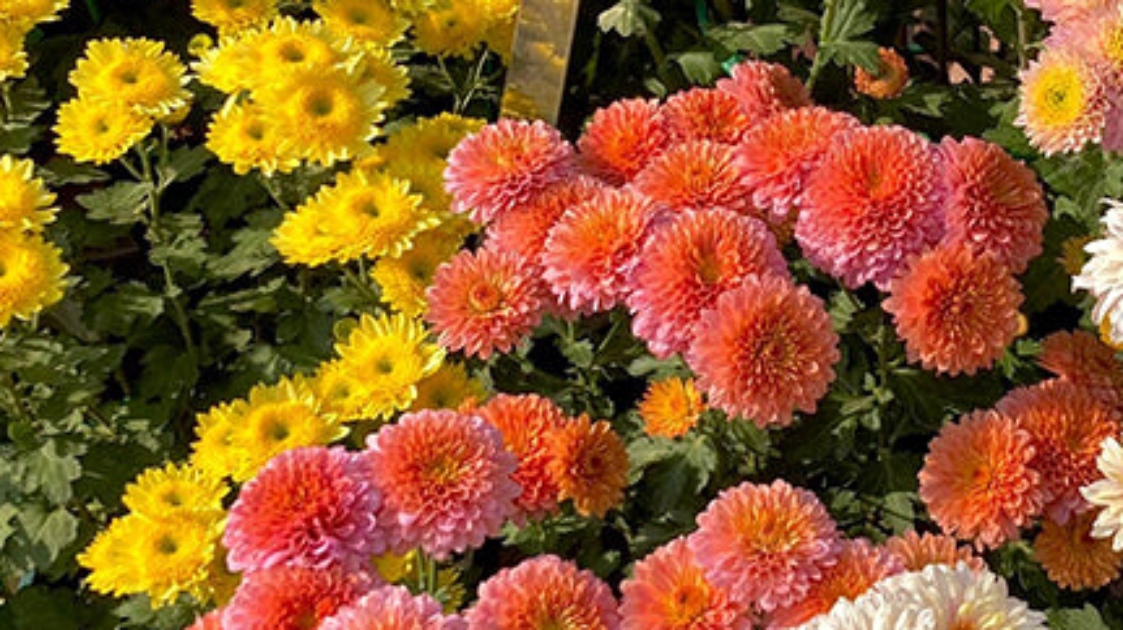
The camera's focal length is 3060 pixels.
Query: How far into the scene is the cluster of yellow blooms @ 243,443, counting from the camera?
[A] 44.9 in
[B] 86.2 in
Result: A
